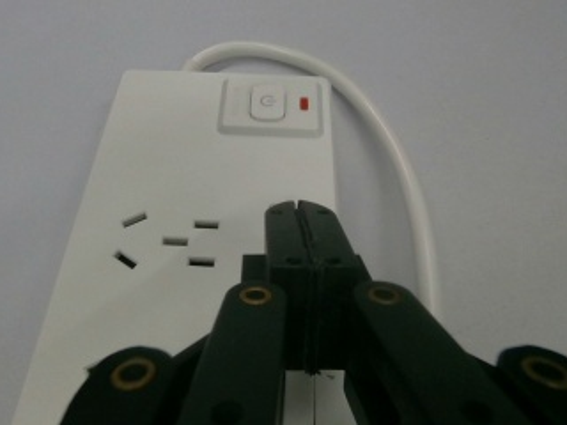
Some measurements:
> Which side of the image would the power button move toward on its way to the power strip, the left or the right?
left
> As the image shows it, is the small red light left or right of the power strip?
right
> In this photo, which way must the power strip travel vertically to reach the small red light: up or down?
up
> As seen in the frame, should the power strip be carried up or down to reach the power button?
up
